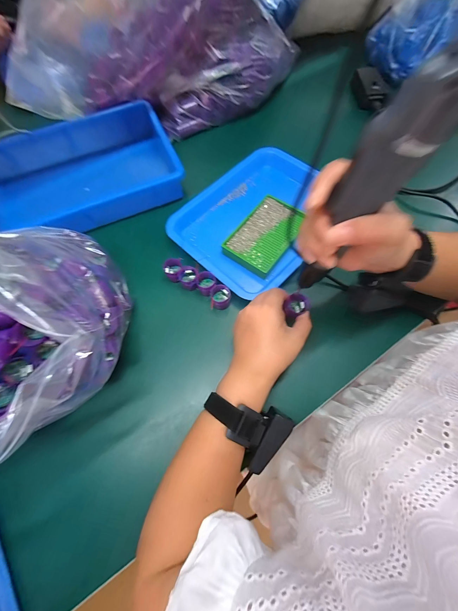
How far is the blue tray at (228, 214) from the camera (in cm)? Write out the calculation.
Endpoints: (198, 263), (307, 165)
Real size ≈ 26.5 cm
Size in the image = √((307 - 198)² + (263 - 165)²) = 147 px
Focal length ≈ 240 px
Depth = focal length · real size / size in the image = 240 · 26.5 / 147 = 43.3 cm
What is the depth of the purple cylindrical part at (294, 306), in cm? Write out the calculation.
Endpoints: (285, 316), (308, 299)
Real size ≈ 3.9 cm
Size in the image = √((308 - 285)² + (316 - 299)²) = 29 px
Depth = focal length · real size / size in the image = 240 · 3.9 / 29 = 32.3 cm
